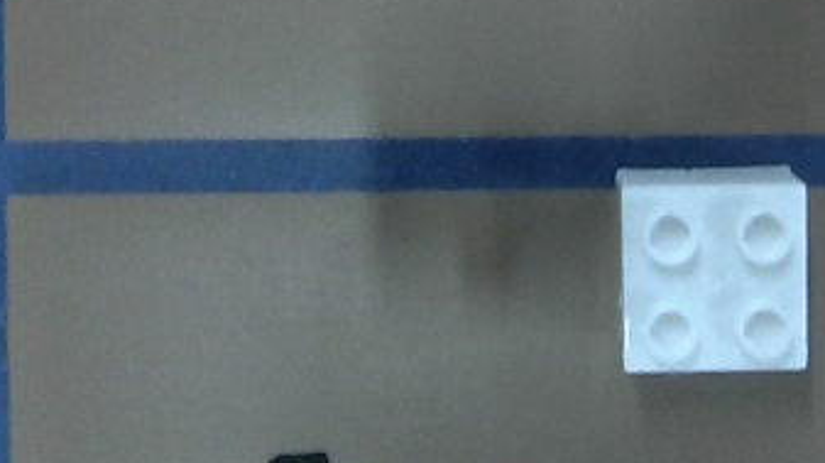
[request] how wide the block near <713, 233> is? Answer in millimetres. Number only.
[reply] 31
[request] What's the camera's distance to the block near <713, 233>? Answer in millimetres. Number only.
[reply] 192
